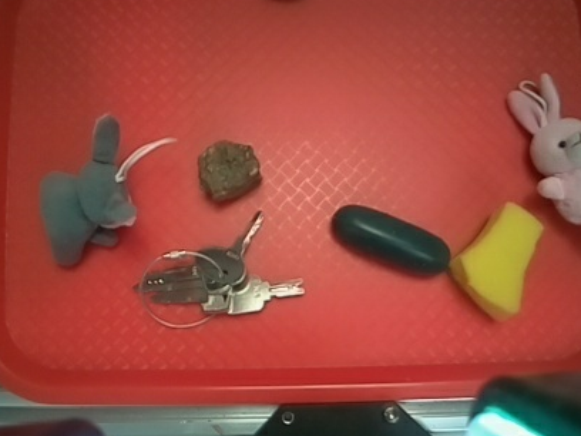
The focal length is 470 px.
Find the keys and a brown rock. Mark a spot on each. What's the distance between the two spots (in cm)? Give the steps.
Keys: pixel (212, 282), depth ≈ 28.0 cm
Brown rock: pixel (229, 171), depth ≈ 26.6 cm
Gap across the image ≈ 6.4 cm
Depth gap = 28.0 - 26.6 = 1.4 cm
Distance = sqrt(gap across the image^2 + depth gap^2) = sqrt(6.4^2 + 1.4^2) = 6.6 cm
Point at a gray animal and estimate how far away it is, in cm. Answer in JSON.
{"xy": [86, 198], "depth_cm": 25.1}
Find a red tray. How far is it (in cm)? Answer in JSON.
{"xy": [440, 19], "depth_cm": 29.9}
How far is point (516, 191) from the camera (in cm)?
29.2
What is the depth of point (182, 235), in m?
0.286
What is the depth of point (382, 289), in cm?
28.6
